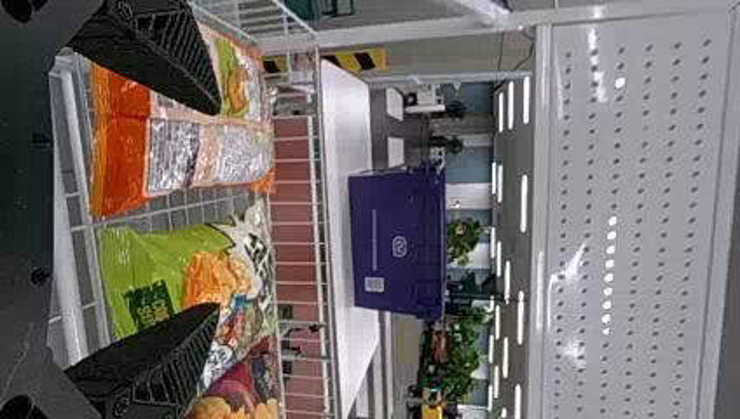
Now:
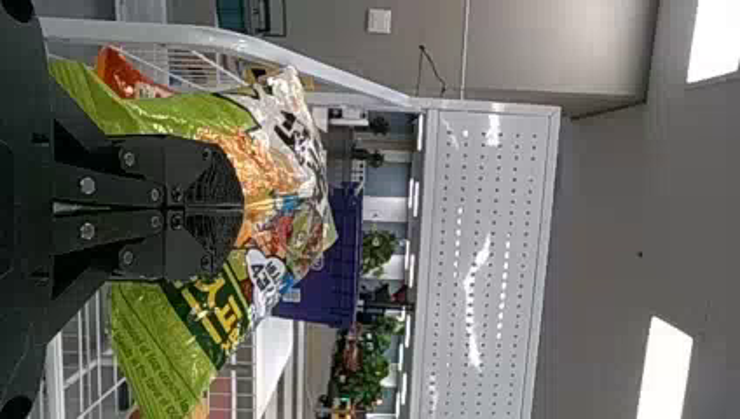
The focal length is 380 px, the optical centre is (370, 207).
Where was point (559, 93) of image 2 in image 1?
hidden
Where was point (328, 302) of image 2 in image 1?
[413, 292]
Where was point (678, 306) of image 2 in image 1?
out of view
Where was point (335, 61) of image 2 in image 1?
hidden
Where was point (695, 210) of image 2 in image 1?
out of view
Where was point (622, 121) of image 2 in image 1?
out of view
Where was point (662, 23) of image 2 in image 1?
out of view
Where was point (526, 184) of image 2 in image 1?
[692, 116]
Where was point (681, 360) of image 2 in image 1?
out of view
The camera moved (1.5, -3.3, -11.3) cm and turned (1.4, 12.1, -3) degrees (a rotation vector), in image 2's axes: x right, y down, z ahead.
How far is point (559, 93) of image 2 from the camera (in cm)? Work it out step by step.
Same point in image 1: hidden, so can't triangulate
Estimated depth ~ 216.7 cm
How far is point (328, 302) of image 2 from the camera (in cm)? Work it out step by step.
Same point in image 1: (413, 292)
Lens distortion: small
Without the rotation = (413, 292) rotated by (-1.4, -12.1, 3) degrees = (328, 302)
Disparity in x = 328 - 328 = 0 px, too small to triangulate
Estimated depth ~ 145.4 cm
